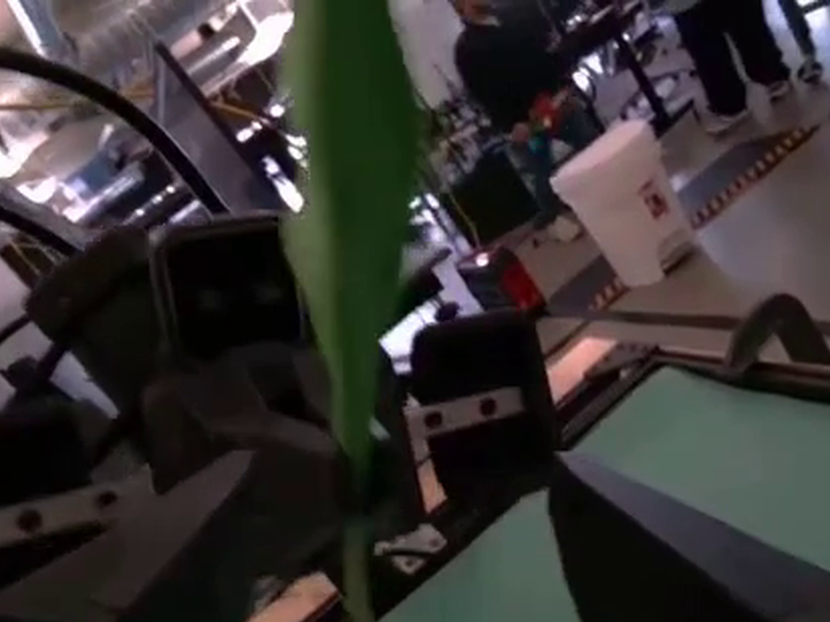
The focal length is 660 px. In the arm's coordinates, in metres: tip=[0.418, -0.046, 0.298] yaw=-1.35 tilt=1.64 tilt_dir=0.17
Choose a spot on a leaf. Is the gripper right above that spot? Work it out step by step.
Leaf: at (347, 242)
Spot straight below the gripper: (412, 474)
Error right in the image: about 0.015 m (measured parallel to the ground, though from here the point appears left of the landing spot)
Error up in the image: about -0.013 m (measured parallel to the ground, though from here the point appears above the landing spot)
Image right, in the arm's axes = (cos(yaw), sin(yaw)) = (cos(-1.35), sin(-1.35)) = (0.219, -0.976)
Image up, in the arm's axes = (-sin(yaw), cos(yaw)) = (0.976, 0.219)
Move = error right * image right + error up * image up = 0.015 * (0.219, -0.976) + (-0.013) * (0.976, 0.219) = (-0.009, -0.017) m
New position = tip + move = (0.418, -0.046) + (-0.009, -0.017) = (0.409, -0.063) m
Length of the move = sqrt((-0.009)^2 + (-0.017)^2) = 0.019 m
Lined up (within 0.02 m)? 0.019 < 0.02, so yes
